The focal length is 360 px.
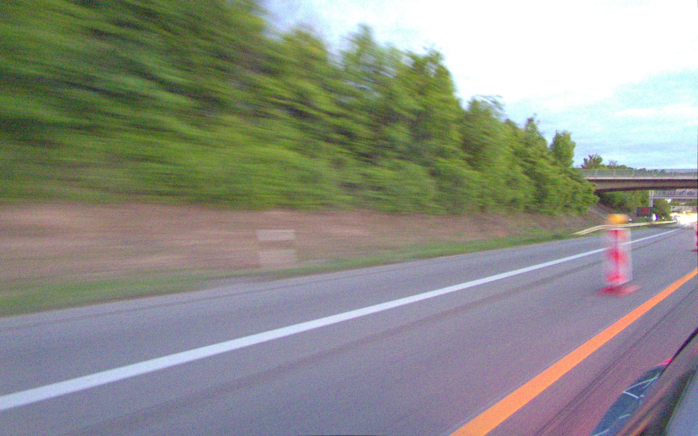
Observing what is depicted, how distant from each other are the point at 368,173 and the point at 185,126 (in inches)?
365

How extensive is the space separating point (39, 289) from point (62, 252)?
222 centimetres

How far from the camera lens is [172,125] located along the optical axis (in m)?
12.4

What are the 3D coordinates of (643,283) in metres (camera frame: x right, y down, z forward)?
(6.55, 1.47, 7.91)

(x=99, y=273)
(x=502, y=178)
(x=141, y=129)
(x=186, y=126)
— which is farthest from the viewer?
(x=502, y=178)

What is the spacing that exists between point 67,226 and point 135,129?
13.6ft

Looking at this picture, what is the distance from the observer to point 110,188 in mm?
11190

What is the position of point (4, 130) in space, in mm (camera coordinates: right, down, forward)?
(-9397, -2204, 9987)

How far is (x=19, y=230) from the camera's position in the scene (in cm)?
883

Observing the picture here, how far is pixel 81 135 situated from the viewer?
37.4ft

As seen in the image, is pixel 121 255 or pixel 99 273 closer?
pixel 99 273

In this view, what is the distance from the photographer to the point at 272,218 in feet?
45.8

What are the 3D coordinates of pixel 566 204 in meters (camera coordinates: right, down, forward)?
(23.47, -1.00, 38.16)

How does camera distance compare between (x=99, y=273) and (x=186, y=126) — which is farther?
(x=186, y=126)

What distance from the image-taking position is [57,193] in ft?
32.3

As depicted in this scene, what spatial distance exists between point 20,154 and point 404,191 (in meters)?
15.5

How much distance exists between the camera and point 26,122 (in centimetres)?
1012

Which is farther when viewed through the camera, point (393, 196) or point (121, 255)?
point (393, 196)

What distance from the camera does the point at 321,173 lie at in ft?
50.9

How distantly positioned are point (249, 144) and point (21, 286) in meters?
8.82

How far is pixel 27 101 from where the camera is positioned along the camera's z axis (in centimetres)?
949

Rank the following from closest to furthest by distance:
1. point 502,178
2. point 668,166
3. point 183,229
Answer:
1. point 183,229
2. point 502,178
3. point 668,166

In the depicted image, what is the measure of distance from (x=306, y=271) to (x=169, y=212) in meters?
5.49
